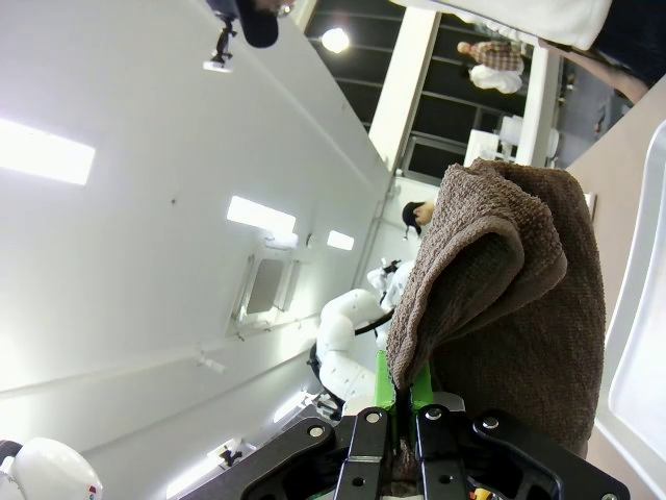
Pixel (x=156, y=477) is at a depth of 96 in.
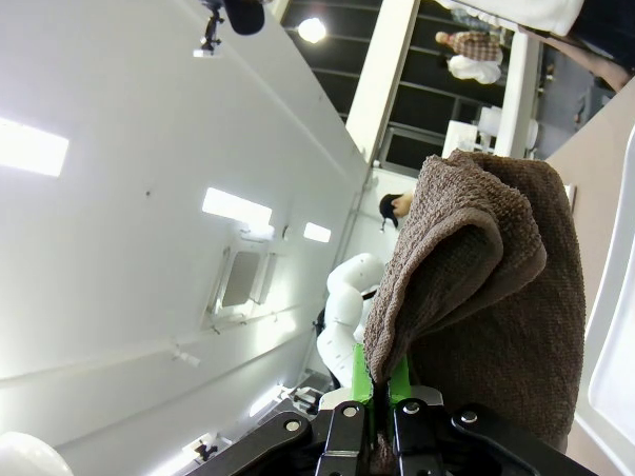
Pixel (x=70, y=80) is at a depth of 54 in.
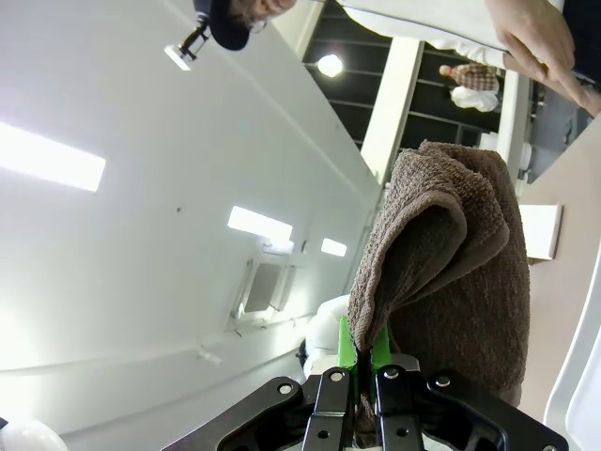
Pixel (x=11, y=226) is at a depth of 47 in.
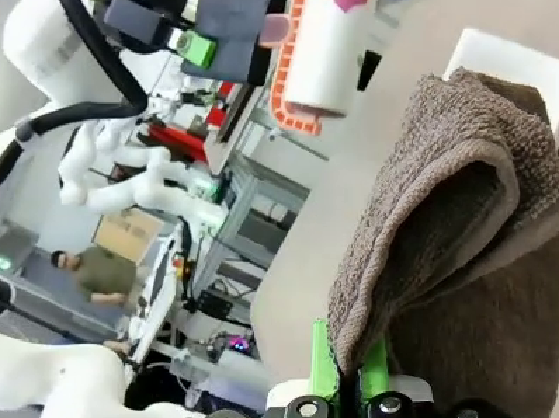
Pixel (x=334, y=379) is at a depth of 5 in.
